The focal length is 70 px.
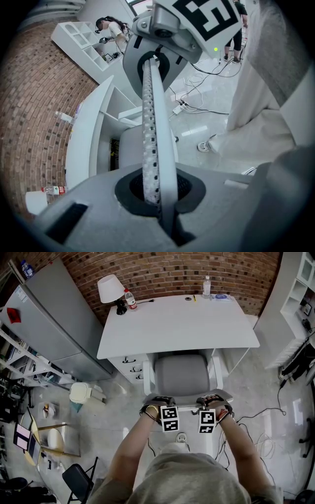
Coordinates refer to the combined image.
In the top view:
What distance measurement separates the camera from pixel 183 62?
95mm

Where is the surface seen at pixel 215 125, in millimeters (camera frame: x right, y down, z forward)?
(675, 10, 756)

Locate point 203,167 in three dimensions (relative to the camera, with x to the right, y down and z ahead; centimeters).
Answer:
(47.7, 45.1, 64.0)

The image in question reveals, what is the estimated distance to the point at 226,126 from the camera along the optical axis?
27.31 inches

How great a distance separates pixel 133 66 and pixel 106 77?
1.440 m

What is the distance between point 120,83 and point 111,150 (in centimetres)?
117.7

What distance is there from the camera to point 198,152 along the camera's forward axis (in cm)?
72.2

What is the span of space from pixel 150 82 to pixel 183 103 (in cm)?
100.4

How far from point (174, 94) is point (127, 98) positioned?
742mm

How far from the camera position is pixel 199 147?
2.343ft

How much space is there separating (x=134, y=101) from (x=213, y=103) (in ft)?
4.496

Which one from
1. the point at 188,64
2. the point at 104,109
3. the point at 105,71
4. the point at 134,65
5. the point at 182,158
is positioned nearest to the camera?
the point at 134,65

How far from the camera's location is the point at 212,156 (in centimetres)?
64.5

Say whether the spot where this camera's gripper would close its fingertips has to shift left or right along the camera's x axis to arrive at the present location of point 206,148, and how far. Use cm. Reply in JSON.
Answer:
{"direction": "right", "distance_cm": 50.4}

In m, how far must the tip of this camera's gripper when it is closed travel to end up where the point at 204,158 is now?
0.807

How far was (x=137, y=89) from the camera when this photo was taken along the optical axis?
117mm

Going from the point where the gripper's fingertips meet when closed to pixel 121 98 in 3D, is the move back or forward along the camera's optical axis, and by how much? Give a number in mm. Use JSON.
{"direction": "forward", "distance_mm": 632}

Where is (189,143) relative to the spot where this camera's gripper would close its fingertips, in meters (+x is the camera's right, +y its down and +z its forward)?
(0.356, 0.169, 0.683)

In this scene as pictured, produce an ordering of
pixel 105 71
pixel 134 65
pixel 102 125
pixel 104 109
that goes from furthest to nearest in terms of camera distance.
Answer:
pixel 105 71 → pixel 102 125 → pixel 104 109 → pixel 134 65

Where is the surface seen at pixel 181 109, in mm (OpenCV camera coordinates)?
(318, -201, 966)

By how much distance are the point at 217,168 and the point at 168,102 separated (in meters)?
1.065

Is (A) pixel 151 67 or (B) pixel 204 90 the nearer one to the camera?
(A) pixel 151 67

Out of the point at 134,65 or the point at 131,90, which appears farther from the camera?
the point at 131,90

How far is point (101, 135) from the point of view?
29.92 inches

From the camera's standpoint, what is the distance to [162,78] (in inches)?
4.55

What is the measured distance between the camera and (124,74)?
3.441 ft
